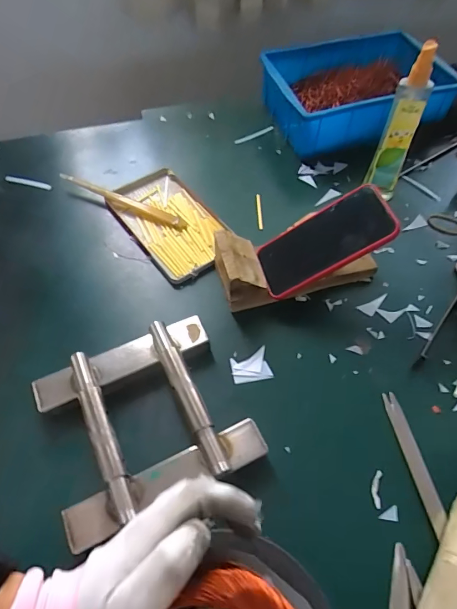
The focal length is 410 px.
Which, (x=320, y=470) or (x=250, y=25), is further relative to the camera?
(x=250, y=25)

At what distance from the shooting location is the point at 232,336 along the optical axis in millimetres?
506

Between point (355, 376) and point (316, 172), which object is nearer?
point (355, 376)

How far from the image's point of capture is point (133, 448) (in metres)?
0.443

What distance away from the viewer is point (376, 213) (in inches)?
18.29

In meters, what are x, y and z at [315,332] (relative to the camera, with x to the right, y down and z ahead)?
(0.109, 0.035, 0.509)

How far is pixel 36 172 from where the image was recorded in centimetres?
64.8

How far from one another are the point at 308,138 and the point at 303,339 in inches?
14.01

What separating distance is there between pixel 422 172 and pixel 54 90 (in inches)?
57.50

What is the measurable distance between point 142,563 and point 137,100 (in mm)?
1580

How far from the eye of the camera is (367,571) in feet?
1.223

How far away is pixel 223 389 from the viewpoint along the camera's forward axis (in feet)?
1.526

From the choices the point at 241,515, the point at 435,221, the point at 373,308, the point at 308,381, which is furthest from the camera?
the point at 435,221

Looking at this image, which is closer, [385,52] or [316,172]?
[316,172]

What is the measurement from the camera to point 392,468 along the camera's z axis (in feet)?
1.366

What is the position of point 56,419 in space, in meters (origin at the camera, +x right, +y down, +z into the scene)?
(-0.191, 0.128, 0.457)

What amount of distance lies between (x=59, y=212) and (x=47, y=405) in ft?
1.037

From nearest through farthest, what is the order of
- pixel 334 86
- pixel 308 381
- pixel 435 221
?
pixel 308 381, pixel 435 221, pixel 334 86

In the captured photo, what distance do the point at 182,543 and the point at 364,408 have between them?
0.280 m

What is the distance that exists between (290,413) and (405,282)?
246 mm

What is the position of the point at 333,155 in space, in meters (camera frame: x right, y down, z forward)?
(0.174, -0.248, 0.679)

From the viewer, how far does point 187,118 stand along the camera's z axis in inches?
29.10

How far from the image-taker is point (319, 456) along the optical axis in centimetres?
42.7
